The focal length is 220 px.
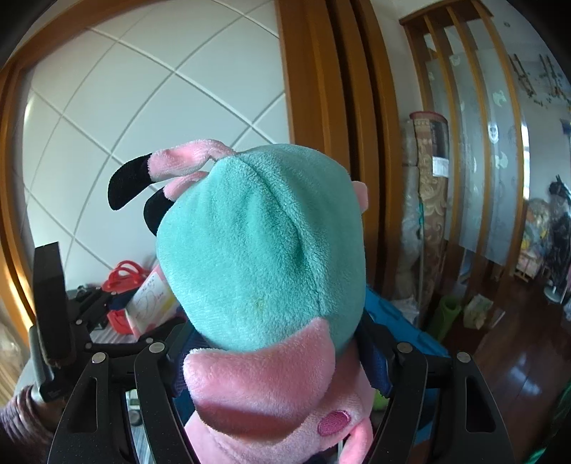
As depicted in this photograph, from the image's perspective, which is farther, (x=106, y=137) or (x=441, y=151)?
(x=441, y=151)

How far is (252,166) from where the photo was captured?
3.09 inches

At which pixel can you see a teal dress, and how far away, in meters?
[260, 242], 0.075 meters

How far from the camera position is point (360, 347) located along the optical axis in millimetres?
89

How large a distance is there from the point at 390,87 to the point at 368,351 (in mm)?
1043

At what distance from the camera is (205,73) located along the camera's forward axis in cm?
63.8

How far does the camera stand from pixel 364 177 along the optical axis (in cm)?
79.0

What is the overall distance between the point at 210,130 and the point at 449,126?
1.22 meters

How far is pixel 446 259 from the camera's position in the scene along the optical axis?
104.4 cm

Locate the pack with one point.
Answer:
(150, 303)

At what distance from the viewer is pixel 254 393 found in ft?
0.19

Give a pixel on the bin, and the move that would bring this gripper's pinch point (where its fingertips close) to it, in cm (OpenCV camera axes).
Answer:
[399, 321], offset (20.8, 10.0, 20.0)

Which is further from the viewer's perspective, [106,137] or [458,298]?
[458,298]

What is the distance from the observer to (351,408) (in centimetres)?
7.6

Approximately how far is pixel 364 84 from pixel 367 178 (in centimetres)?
40.7

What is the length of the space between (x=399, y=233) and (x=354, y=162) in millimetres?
404

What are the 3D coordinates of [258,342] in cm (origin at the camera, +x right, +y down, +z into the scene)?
(-0.8, 3.7, 7.6)

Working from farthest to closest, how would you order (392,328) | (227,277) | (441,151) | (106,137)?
(441,151), (106,137), (392,328), (227,277)

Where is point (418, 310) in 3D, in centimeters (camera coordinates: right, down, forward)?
(66.5, 32.5, 88.4)

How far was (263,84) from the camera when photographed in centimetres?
71.4
